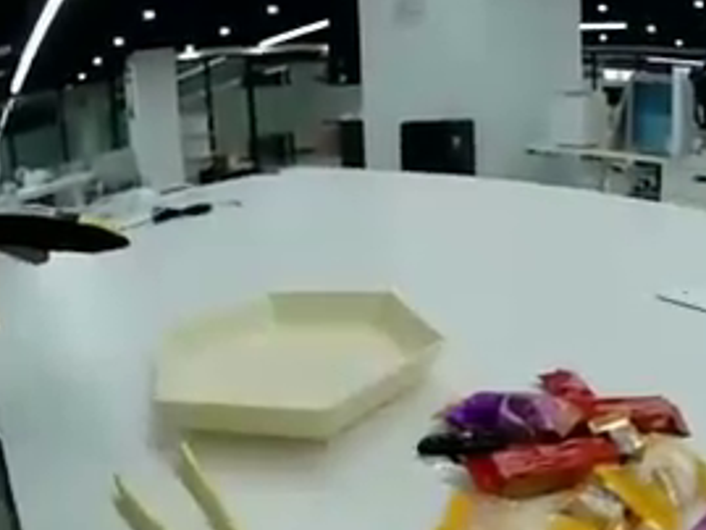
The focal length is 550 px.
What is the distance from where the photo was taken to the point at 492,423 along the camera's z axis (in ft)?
0.99

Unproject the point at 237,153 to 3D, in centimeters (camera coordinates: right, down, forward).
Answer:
(-133.2, -129.7, 620.7)

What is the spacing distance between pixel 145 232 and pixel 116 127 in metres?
5.76

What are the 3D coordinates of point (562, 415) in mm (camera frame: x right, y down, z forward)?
(118, 83, 288)

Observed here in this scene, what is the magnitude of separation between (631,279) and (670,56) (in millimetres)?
6198

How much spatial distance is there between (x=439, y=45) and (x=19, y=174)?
15.641 feet

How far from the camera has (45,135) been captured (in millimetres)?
5718

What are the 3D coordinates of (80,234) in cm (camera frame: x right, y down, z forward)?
(-21.1, -3.1, 39.4)

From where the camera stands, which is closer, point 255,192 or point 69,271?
point 69,271

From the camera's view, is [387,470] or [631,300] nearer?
[387,470]

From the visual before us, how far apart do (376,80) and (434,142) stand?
81.1cm

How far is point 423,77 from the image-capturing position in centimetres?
320.6

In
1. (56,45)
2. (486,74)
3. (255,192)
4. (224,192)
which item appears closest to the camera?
(255,192)

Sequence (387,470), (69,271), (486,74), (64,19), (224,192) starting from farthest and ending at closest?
(64,19) → (486,74) → (224,192) → (69,271) → (387,470)

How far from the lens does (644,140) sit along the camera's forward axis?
2.35 m

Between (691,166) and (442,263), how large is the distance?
6.584ft

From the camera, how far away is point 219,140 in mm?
6157

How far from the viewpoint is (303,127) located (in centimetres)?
607.7

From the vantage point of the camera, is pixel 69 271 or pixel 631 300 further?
pixel 69 271

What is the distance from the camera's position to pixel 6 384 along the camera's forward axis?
46.0 cm

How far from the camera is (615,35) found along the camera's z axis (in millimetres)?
5588

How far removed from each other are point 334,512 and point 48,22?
19.803 feet

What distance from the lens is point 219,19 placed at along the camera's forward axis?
574.3 cm
